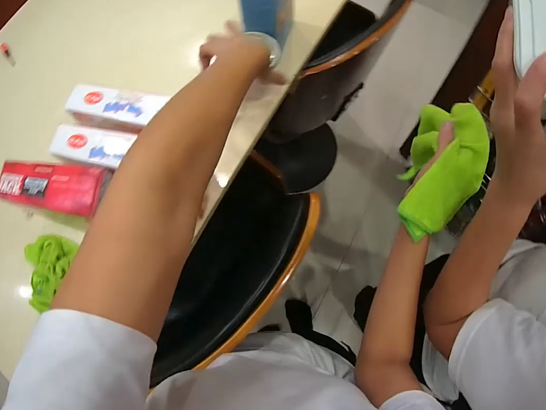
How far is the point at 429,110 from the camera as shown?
404 mm

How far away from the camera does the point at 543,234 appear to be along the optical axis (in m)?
0.726

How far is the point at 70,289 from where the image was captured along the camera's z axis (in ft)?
0.493

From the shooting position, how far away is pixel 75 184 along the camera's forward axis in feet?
0.874

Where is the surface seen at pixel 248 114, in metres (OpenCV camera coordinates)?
(-0.040, -0.148, 0.511)

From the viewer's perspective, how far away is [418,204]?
316mm

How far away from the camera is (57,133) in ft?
1.022

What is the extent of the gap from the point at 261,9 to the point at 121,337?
0.449 m

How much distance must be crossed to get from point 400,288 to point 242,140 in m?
0.324

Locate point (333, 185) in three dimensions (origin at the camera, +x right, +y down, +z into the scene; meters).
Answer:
(0.266, -0.082, 1.391)

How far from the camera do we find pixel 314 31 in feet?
1.882

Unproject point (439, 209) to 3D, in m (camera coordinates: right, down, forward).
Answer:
(0.181, 0.008, 0.317)

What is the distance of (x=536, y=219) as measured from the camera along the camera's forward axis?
711 mm

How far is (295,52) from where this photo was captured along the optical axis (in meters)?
0.550
